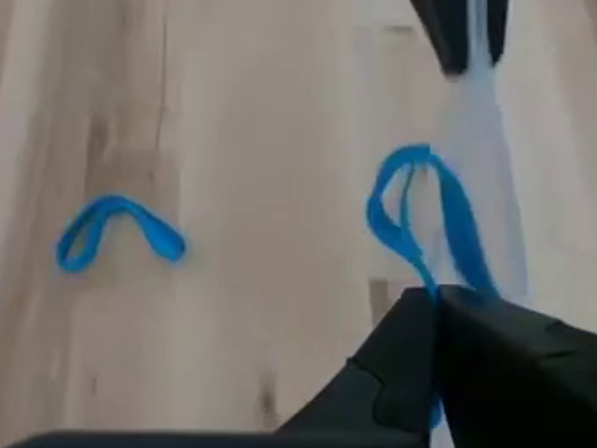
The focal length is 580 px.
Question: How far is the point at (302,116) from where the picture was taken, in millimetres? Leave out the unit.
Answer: 315

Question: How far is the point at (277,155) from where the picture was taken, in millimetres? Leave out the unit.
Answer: 305

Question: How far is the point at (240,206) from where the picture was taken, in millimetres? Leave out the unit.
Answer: 294

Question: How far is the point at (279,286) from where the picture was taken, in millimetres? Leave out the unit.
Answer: 281

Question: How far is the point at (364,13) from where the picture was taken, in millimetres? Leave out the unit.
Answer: 344

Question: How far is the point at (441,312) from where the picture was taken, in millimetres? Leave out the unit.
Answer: 92

